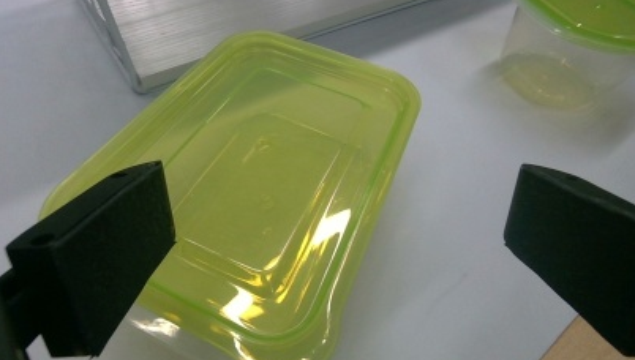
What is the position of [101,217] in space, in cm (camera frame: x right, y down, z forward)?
(-4.1, 0.7, 6.4)

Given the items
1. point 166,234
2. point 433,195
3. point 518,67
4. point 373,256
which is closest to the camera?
point 166,234

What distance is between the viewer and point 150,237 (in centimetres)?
7.9

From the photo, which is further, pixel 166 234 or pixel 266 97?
pixel 266 97

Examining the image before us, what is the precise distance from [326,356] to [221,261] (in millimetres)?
64

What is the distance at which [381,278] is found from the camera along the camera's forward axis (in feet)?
0.541

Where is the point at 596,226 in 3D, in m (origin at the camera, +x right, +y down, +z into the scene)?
(0.056, 0.009, 0.069)

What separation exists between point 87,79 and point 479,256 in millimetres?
269

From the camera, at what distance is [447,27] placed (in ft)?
1.020

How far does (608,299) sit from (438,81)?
22.3 centimetres

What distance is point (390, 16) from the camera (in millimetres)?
313

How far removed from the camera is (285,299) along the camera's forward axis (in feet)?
0.506

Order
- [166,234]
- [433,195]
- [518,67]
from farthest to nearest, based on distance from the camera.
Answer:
1. [518,67]
2. [433,195]
3. [166,234]

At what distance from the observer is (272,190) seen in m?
0.189

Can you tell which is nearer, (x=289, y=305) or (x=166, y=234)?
(x=166, y=234)

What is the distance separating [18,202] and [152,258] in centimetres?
14.8

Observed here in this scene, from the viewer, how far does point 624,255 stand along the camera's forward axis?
0.064 metres

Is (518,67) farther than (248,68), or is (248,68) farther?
(518,67)

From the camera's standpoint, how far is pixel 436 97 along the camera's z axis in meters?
0.251

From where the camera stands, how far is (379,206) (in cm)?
18.9

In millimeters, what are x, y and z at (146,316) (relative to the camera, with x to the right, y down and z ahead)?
(-74, 59, 146)

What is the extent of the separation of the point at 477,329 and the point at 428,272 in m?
0.032

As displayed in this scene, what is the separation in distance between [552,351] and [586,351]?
0.016m
